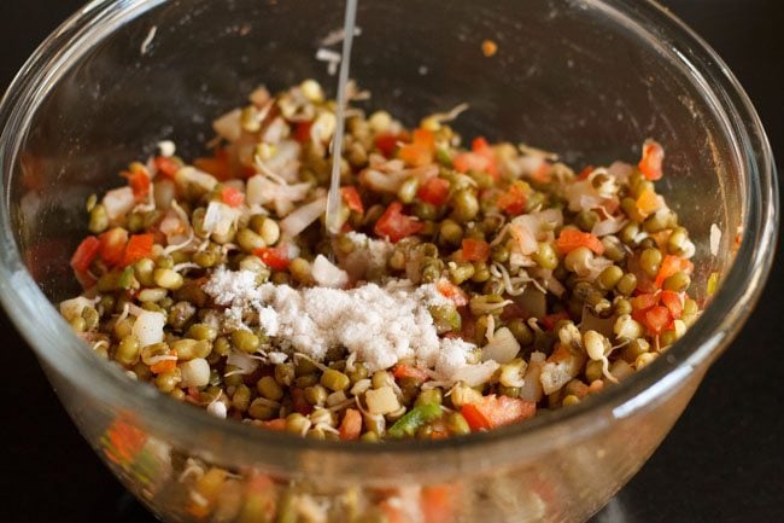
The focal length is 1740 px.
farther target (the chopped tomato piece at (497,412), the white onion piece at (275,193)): The white onion piece
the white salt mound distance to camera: 433 mm
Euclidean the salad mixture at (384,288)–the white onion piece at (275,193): 50 mm
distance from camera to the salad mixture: 454 mm
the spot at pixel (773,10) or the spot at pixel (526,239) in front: The spot at pixel (526,239)
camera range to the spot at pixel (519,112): 524 mm
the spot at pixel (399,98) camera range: 535 mm
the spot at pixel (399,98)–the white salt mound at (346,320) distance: 122 mm
